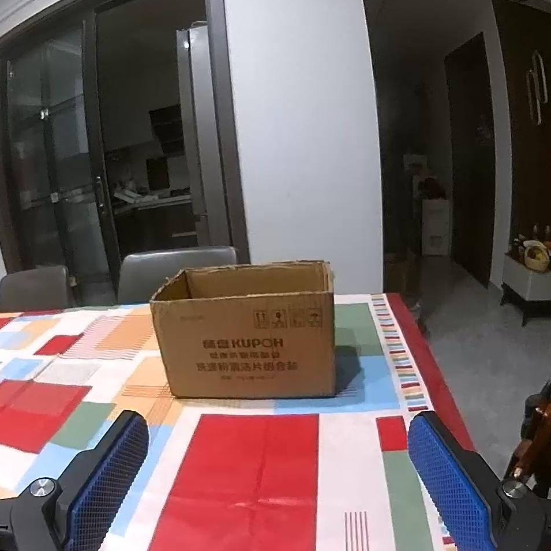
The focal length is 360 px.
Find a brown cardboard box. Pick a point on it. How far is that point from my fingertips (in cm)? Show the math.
Where the fingertips would meet: pixel (281, 409), depth ≈ 12.9 cm
Brown cardboard box: pixel (239, 332), depth ≈ 44.0 cm
Ahead = object depth − fingertip depth = 44.0 − 12.9 = 31.1 cm
Right of the fingertips ≈ -5.0 cm
Down from the fingertips ≈ -1.1 cm
Distance = √(ahead² + right² + down²) = √(31.1² + (-5.0)² + (-1.1)²) = 31.5 cm
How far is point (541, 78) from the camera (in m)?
1.513
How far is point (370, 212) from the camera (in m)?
1.459
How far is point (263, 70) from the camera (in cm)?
123.9
